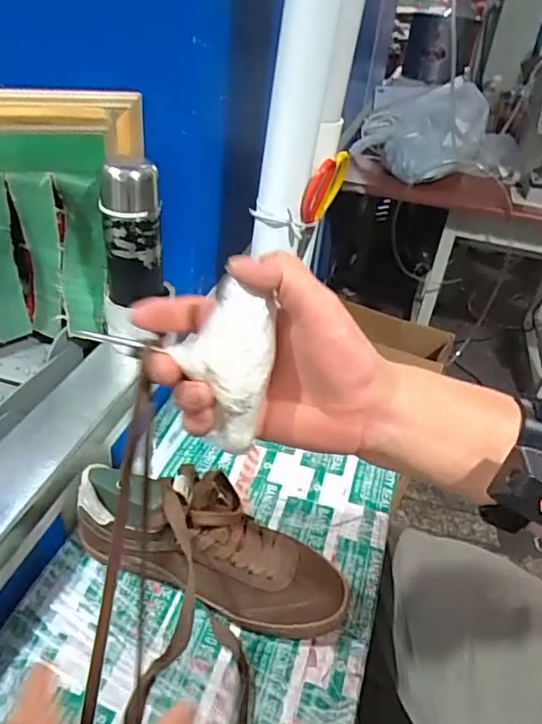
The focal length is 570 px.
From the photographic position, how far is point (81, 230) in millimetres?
698

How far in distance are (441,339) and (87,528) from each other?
45.45 inches

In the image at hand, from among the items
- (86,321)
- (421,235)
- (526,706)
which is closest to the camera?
(526,706)

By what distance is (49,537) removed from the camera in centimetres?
57.8

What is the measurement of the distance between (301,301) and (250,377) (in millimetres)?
56

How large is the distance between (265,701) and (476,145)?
1626 millimetres

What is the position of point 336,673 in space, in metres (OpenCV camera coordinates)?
(0.058, 0.275, 0.499)

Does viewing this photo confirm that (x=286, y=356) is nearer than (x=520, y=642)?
Yes

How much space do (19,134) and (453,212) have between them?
1.259 m

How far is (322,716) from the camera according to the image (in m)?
0.470

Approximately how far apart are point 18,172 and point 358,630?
620 mm

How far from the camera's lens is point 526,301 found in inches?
94.17

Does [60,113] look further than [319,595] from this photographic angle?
Yes

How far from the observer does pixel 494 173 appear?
1.708 meters

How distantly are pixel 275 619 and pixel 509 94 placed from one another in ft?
6.372

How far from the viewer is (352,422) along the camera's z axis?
334mm

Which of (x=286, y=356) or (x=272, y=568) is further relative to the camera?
(x=272, y=568)

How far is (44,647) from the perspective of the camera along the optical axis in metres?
0.494

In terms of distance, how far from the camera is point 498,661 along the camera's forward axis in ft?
1.586

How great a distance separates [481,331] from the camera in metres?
2.255

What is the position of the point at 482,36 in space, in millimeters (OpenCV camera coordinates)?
(725, -1116, 1938)

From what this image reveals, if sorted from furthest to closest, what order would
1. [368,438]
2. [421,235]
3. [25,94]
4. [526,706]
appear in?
1. [421,235]
2. [25,94]
3. [526,706]
4. [368,438]

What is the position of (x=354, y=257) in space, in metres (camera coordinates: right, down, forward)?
(0.411, -0.514, 2.783)
